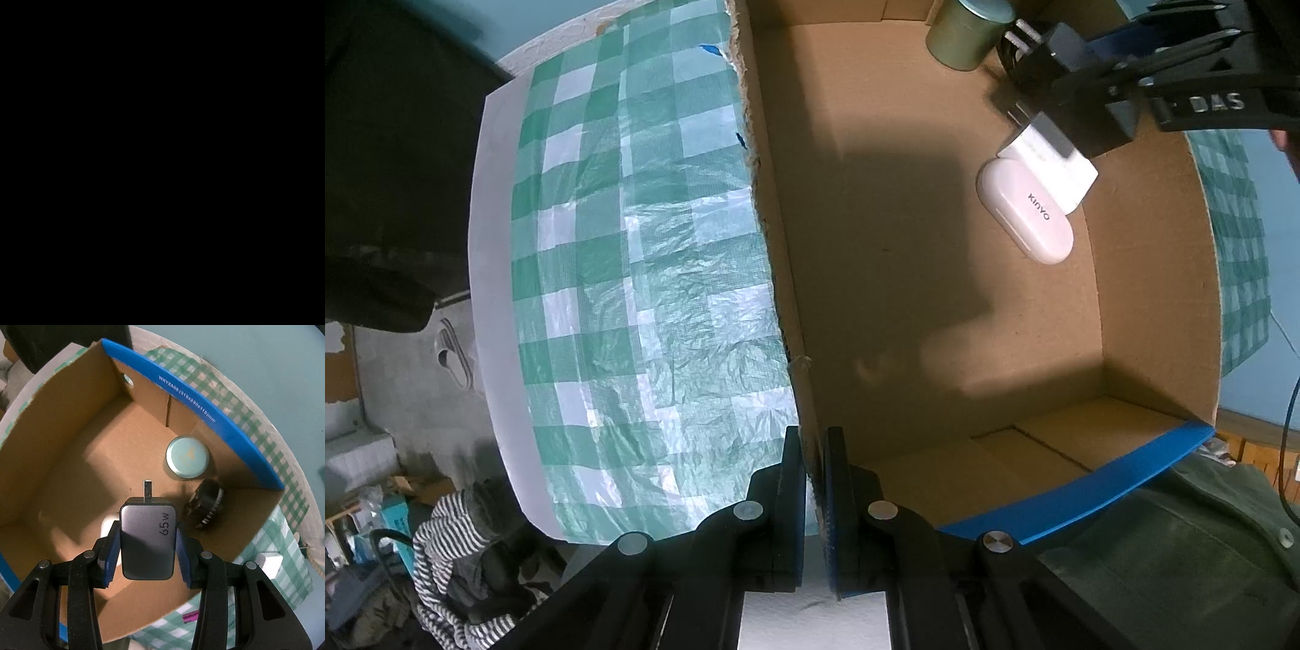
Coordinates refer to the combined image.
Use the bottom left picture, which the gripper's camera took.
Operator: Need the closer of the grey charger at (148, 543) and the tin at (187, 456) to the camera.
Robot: grey charger
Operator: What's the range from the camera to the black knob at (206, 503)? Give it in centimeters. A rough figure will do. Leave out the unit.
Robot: 15
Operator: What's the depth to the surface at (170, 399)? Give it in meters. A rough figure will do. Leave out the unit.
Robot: 0.13
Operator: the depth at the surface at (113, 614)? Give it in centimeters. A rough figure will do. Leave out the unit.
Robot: 15
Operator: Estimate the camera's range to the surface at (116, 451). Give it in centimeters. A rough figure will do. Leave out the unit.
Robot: 20
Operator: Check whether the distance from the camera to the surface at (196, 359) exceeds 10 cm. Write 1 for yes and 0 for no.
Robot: 1
